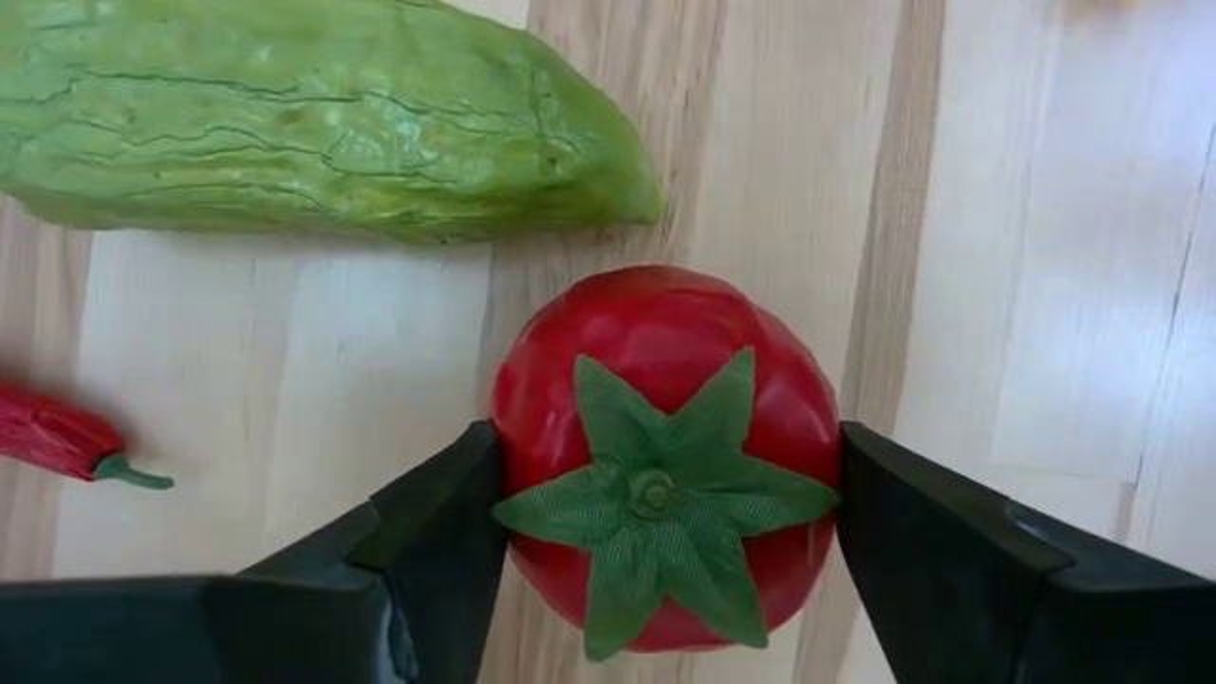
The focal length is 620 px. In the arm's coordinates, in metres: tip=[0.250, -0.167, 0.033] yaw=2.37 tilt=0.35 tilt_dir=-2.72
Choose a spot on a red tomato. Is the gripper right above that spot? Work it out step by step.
Red tomato: at (664, 456)
Going straight down, the gripper lands at: (670, 456)
Gap right in the picture ≈ -0.006 m
Gap up in the picture ≈ 0.004 m
Picture right, in the arm's axes = (cos(yaw), sin(yaw)) = (cos(2.37), sin(2.37)) = (-0.717, 0.697)
Picture up, in the arm's axes = (-sin(yaw), cos(yaw)) = (-0.697, -0.717)
Move = gap right * picture right + gap up * picture up = -0.006 * (-0.717, 0.697) + 0.004 * (-0.697, -0.717) = (0.002, -0.007) m
Target = tip + move = (0.250, -0.167) + (0.002, -0.007) = (0.252, -0.174) m
Distance to move = sqrt(0.002^2 + (-0.007)^2) = 0.007 m
Lined up (within 0.02 m)? 0.007 < 0.02, so yes
